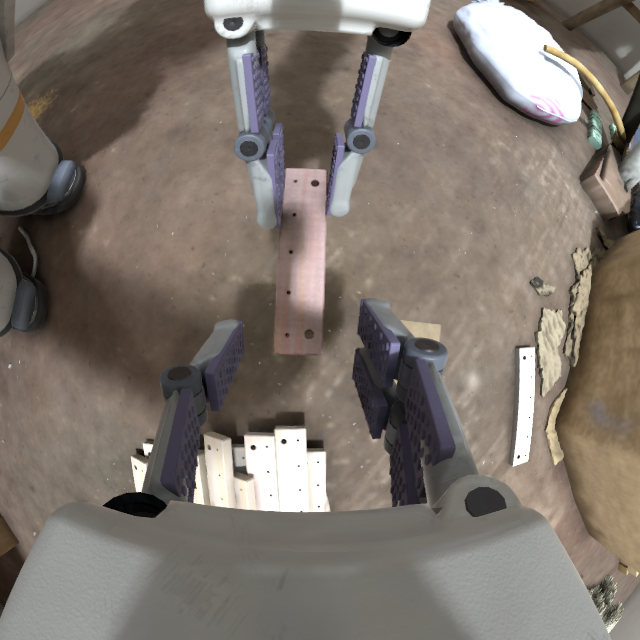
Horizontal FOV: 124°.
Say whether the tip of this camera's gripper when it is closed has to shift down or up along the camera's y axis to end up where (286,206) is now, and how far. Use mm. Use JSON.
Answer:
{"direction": "up", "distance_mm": 86}

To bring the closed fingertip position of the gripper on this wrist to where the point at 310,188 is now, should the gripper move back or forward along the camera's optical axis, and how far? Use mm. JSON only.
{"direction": "forward", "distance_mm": 46}

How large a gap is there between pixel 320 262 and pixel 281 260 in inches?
0.91

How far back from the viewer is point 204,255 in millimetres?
288

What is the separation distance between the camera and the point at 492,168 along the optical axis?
1.060 feet

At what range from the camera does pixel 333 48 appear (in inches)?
12.83

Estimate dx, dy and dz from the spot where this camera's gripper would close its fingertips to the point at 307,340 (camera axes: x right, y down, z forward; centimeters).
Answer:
(0.2, -0.4, 3.9)

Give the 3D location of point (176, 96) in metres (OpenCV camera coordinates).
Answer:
(-0.205, -0.320, 0.302)

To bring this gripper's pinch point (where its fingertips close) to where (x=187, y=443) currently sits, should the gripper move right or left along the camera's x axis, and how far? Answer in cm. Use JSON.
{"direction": "left", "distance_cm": 2.8}

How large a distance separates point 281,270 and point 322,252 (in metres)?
0.027

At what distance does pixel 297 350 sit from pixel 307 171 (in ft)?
0.376

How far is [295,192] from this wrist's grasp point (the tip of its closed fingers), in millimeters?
106

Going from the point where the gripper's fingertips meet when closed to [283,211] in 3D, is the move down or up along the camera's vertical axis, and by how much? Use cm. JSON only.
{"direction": "up", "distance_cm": 8.3}

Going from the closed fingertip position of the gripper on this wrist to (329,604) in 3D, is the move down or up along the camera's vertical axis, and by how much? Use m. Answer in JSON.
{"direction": "down", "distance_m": 0.016}

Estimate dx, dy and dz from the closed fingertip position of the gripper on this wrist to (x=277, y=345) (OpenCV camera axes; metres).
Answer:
(-0.015, -0.001, 0.038)

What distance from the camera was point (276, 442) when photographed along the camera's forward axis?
0.246 metres

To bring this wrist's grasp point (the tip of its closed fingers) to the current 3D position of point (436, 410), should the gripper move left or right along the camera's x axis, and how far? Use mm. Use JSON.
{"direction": "right", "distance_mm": 36}

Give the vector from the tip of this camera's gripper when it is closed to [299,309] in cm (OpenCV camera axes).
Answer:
(-0.3, -2.2, 4.0)

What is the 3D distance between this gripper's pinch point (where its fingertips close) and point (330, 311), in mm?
166

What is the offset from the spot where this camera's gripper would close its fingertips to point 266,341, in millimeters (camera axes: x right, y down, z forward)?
(-43, 5, 156)
